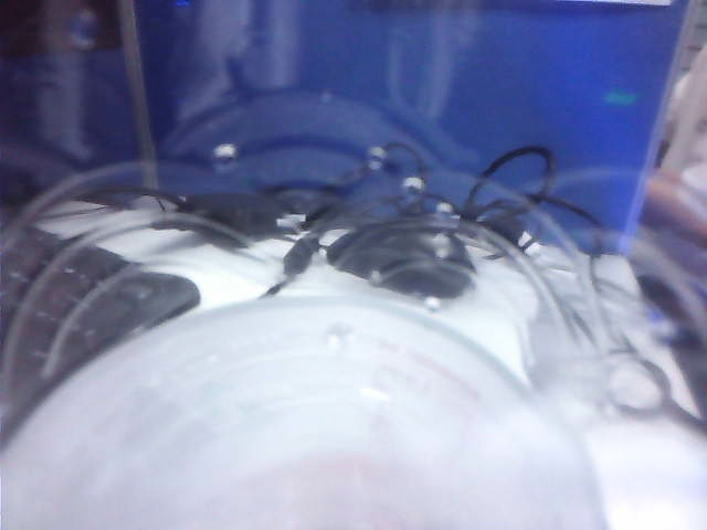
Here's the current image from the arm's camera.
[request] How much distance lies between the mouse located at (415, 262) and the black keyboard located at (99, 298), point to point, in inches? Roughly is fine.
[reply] 7 in.
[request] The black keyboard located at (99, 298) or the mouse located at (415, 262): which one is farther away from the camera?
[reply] The mouse.
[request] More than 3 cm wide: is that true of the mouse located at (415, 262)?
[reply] Yes.
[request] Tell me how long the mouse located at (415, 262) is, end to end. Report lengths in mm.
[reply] 101 mm.
